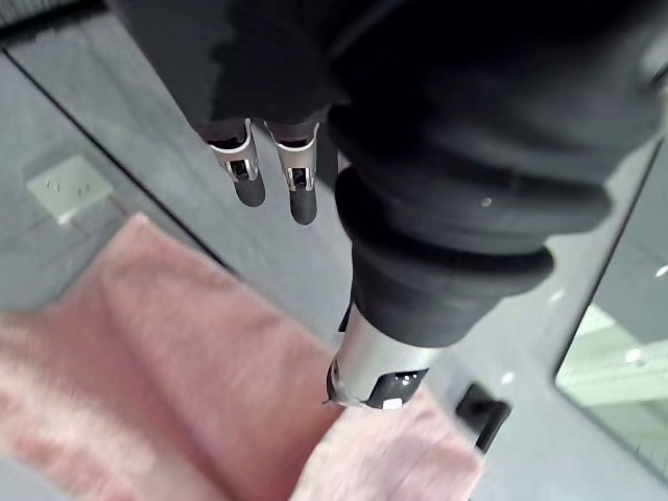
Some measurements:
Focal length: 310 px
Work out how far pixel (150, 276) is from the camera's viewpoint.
Roughly 388 millimeters from the viewpoint.
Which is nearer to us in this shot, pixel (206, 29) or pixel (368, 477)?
Pixel (206, 29) is the nearer one.
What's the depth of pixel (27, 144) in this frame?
Roughly 458 millimeters from the viewpoint.
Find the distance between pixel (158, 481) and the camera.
That's 294 millimeters.
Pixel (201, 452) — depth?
About 324 millimeters from the camera.
